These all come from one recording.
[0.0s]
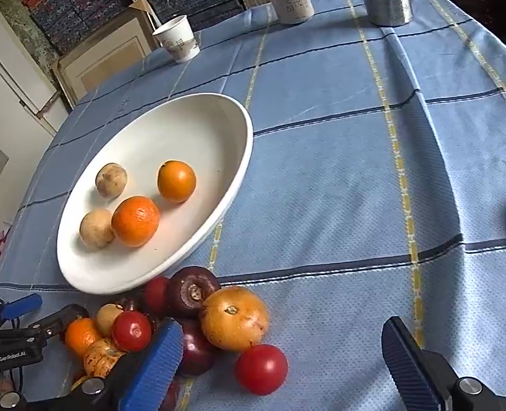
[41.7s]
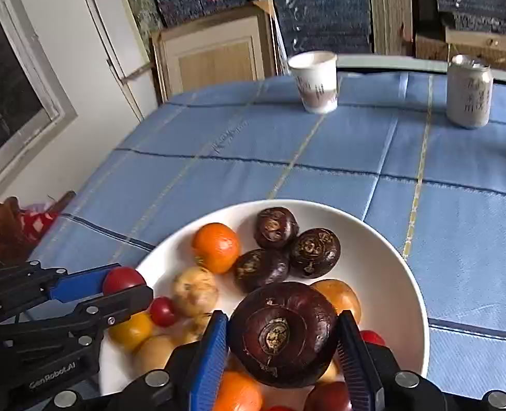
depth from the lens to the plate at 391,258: 22.1 cm
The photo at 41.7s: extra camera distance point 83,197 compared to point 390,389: 42.9 cm
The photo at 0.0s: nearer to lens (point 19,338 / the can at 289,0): Point 19,338
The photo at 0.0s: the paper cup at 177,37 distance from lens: 54.2 cm
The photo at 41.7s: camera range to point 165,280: 29.7 cm
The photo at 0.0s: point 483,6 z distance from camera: 95.7 cm
